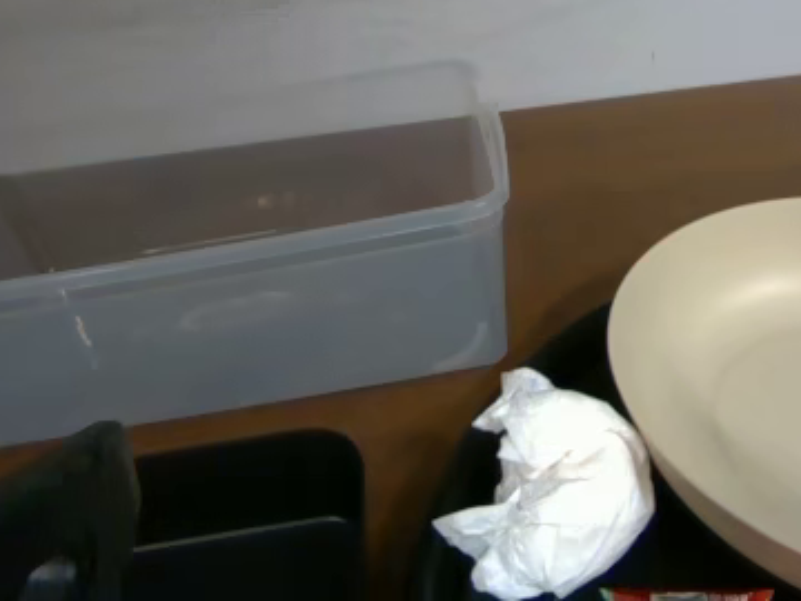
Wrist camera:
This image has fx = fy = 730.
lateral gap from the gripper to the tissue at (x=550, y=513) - 0.02 meters right
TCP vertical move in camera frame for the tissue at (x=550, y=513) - down
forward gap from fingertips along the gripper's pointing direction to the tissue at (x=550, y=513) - 0.10 meters
